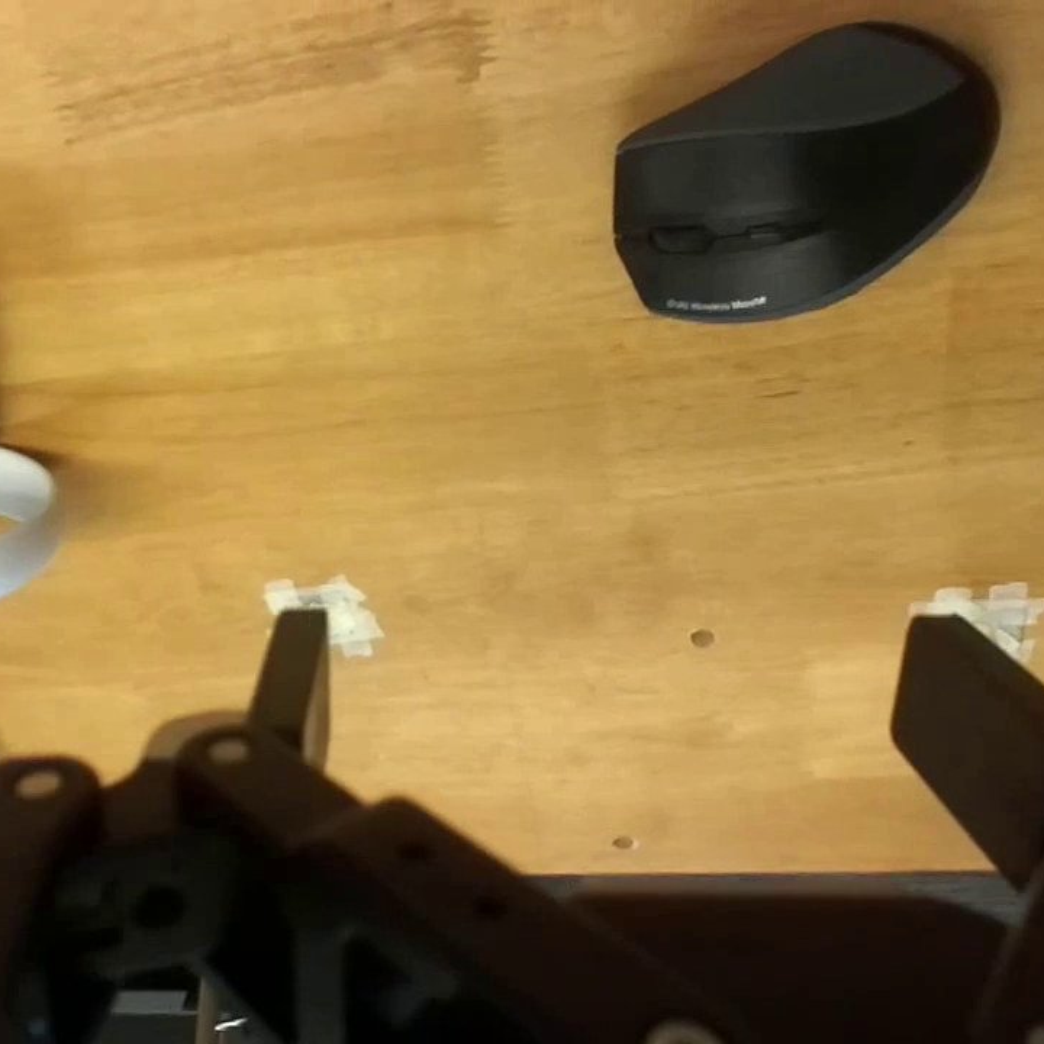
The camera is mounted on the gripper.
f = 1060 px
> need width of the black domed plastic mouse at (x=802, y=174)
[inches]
About 3 in.
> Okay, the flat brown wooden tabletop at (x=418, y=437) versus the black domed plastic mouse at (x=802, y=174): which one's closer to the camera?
The black domed plastic mouse.
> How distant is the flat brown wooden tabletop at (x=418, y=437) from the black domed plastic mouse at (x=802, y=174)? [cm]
About 16 cm.
